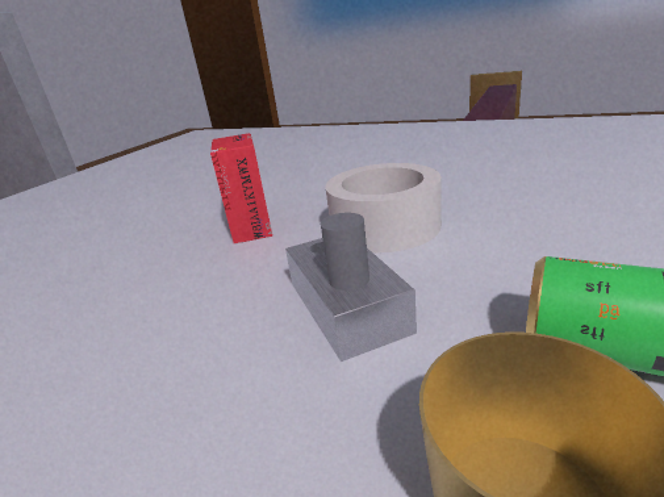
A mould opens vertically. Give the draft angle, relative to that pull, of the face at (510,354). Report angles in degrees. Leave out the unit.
4
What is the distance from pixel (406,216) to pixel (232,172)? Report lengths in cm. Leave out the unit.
16.5
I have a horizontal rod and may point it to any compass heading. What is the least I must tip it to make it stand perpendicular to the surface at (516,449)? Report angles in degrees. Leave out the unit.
90
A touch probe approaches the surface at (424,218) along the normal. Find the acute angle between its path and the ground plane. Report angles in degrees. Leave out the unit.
0
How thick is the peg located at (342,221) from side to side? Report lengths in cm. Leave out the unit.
2.6
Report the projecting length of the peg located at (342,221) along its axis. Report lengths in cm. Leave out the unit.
4.1
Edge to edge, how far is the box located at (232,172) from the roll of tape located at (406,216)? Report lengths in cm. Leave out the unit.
6.0
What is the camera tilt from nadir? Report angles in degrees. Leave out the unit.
63
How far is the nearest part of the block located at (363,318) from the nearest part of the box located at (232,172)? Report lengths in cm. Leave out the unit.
10.2
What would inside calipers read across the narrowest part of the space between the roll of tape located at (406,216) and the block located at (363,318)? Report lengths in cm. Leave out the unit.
2.6
